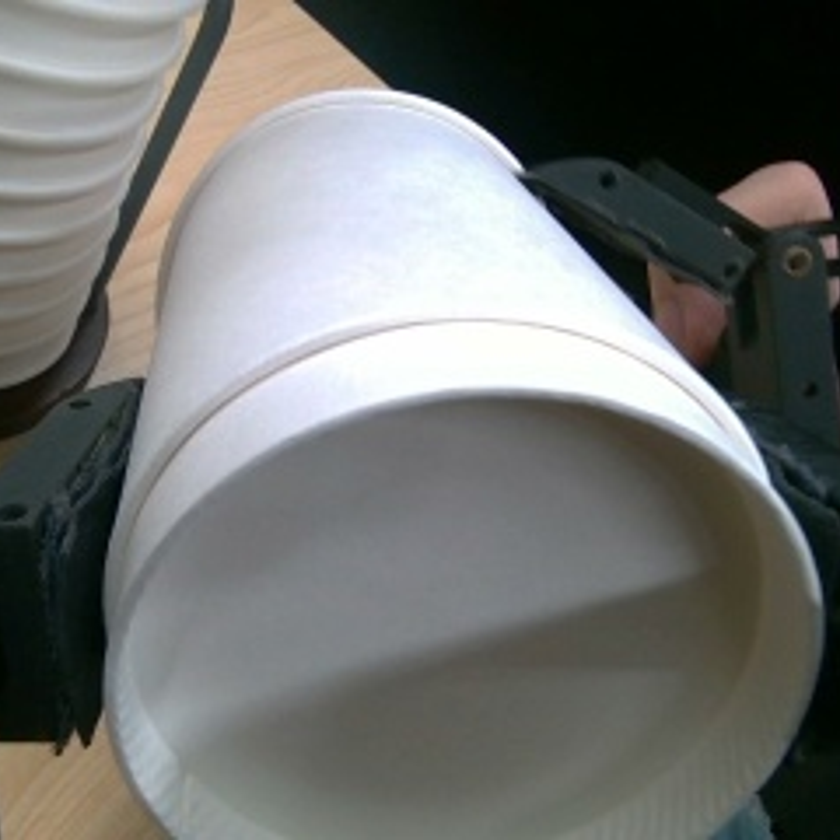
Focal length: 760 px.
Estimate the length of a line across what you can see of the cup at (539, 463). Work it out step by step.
True size ≈ 5.7 cm
Opposite edges: (131, 463), (761, 463)
Size in pixels = 761 - 131 = 630 px
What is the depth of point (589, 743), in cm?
8.6
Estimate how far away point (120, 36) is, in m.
0.141
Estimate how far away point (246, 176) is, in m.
0.118
